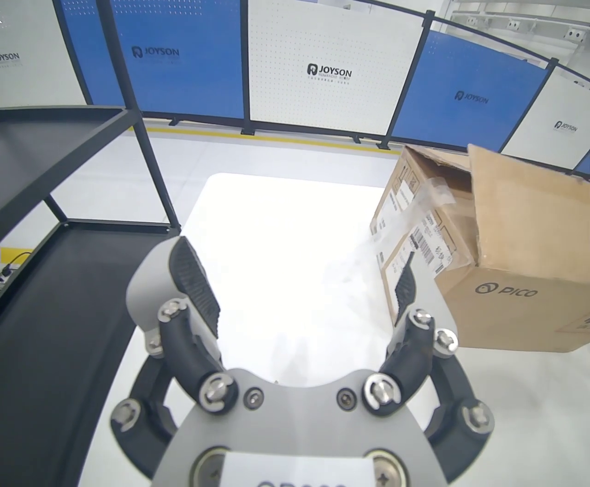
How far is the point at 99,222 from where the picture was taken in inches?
25.88

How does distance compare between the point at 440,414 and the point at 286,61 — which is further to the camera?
the point at 286,61

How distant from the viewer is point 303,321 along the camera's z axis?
29.4 centimetres

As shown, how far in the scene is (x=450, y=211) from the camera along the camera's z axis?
225 mm

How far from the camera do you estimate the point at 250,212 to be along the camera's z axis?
0.432m

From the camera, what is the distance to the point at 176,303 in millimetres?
82

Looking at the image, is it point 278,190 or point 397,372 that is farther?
point 278,190

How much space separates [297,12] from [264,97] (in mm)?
697

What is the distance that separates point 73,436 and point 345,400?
21.87 inches

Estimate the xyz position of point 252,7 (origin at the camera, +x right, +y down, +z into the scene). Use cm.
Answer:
(-37.3, -185.1, 159.5)

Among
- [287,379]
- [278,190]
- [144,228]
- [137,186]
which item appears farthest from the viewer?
[137,186]

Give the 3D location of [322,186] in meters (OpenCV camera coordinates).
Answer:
(0.054, -0.137, 0.525)

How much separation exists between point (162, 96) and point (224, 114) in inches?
22.95

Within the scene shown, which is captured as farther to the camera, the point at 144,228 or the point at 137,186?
the point at 137,186

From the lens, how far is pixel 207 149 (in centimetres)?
197.4

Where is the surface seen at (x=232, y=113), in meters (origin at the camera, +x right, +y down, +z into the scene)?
(-0.681, -1.311, 2.166)

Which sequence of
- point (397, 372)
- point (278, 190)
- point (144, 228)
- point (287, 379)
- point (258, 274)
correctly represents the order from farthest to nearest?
point (144, 228), point (278, 190), point (258, 274), point (287, 379), point (397, 372)

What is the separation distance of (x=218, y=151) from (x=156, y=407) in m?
2.218

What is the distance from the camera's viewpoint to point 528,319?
23.2 cm

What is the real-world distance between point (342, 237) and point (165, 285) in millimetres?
356

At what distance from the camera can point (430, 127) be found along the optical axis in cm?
243.9

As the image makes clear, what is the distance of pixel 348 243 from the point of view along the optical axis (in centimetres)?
40.5

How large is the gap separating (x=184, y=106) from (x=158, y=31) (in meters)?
0.587
